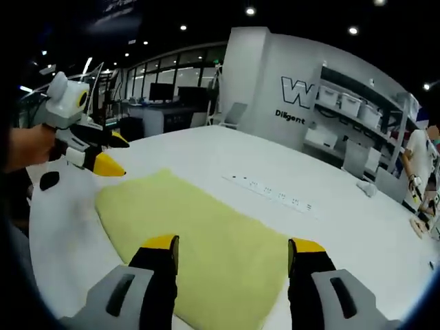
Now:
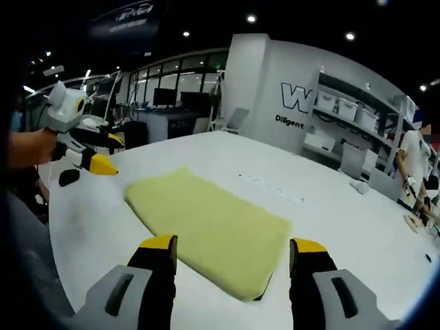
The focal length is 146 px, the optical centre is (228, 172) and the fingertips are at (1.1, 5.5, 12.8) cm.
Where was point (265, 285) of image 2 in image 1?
out of view
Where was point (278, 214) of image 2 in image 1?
[278, 229]
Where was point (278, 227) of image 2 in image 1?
[278, 247]
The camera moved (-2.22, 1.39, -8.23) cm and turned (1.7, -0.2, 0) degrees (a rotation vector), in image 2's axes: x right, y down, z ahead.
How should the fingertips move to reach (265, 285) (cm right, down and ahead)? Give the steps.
Match in image 1: out of view, so can't triangulate
Depth by eye ≈ 15.5 cm
Right of the camera ≈ 5.3 cm
Down from the camera ≈ 16.1 cm
From the fingertips = (right, down, depth) − fingertips = (5.3, 16.1, 15.5) − (1.1, 5.5, 12.8) = (4.2, 10.6, 2.7) cm
Between the fingers? no
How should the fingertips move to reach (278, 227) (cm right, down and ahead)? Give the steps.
Match in image 1: (278, 247)
Lens distortion: too large to triangulate
Depth by eye ≈ 29.5 cm
Right of the camera ≈ 11.1 cm
Down from the camera ≈ 12.3 cm
From the fingertips = (right, down, depth) − fingertips = (11.1, 12.3, 29.5) − (1.1, 5.5, 12.8) = (10.0, 6.8, 16.7) cm
Between the fingers? no
